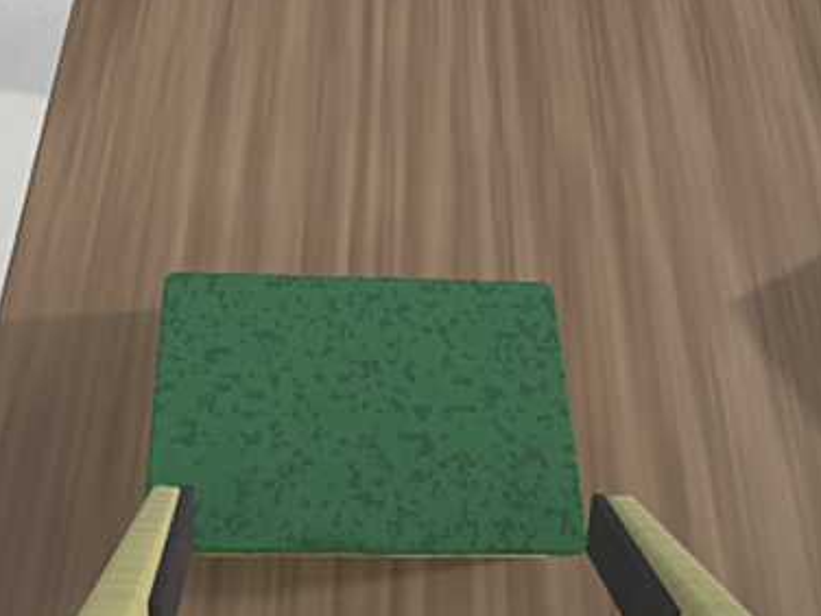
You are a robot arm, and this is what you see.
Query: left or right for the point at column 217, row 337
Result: left
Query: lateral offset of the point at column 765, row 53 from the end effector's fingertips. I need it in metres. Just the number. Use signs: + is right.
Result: +0.143
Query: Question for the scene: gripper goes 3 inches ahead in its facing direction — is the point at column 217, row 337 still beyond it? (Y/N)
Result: N.
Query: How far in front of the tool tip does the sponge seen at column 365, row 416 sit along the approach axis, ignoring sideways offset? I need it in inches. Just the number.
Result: 1.0
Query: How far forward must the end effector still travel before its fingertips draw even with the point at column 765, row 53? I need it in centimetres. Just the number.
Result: 13.6
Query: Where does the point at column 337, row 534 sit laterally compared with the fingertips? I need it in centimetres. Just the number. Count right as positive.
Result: -1.0
